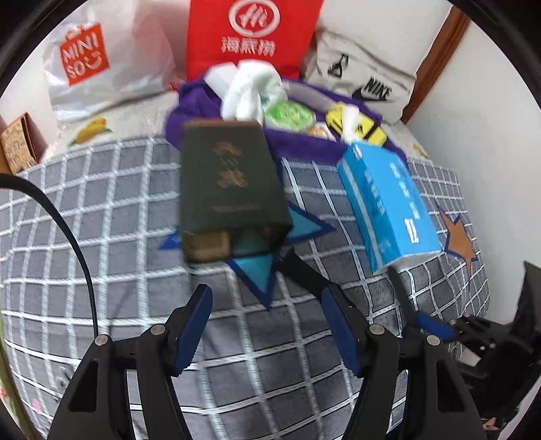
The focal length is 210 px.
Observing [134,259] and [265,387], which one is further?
[134,259]

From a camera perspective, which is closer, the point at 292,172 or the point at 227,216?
the point at 227,216

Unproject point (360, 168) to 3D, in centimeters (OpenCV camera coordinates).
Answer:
(11.0, -7.9, 21.9)

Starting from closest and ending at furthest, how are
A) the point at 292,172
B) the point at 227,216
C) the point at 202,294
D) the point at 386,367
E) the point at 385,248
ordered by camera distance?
the point at 386,367, the point at 202,294, the point at 227,216, the point at 385,248, the point at 292,172

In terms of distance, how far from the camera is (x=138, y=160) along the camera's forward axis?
0.631 feet

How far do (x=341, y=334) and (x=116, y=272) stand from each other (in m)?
0.180

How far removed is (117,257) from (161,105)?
10.33 inches

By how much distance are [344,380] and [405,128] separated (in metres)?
0.679

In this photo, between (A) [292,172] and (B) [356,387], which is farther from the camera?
(A) [292,172]

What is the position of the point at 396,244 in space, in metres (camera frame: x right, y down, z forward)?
(0.123, 0.009, 0.169)

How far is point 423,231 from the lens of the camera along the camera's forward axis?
0.588 ft

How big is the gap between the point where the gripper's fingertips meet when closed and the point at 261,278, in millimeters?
51

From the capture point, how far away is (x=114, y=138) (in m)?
0.212

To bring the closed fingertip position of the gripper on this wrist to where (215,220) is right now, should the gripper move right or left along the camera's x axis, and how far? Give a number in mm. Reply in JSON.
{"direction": "left", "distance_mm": 32}

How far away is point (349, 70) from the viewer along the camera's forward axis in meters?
0.311

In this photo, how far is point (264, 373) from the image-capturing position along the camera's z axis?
143 millimetres

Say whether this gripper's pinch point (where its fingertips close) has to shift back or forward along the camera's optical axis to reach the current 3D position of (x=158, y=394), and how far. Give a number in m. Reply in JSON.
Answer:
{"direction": "back", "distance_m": 0.089}

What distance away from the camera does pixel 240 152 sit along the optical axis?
0.515 feet

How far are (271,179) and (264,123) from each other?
0.487ft

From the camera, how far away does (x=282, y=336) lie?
0.159m

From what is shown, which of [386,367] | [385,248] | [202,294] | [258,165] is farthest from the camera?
[385,248]

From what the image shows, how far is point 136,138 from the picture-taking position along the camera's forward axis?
0.197 m

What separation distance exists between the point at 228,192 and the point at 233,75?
0.220 m

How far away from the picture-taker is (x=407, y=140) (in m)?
0.432

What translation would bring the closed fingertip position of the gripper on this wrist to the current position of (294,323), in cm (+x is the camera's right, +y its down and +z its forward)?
(2.4, 4.0, 3.5)

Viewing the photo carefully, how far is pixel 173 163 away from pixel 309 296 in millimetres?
198

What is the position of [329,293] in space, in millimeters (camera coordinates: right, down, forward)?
(33, 31, 105)
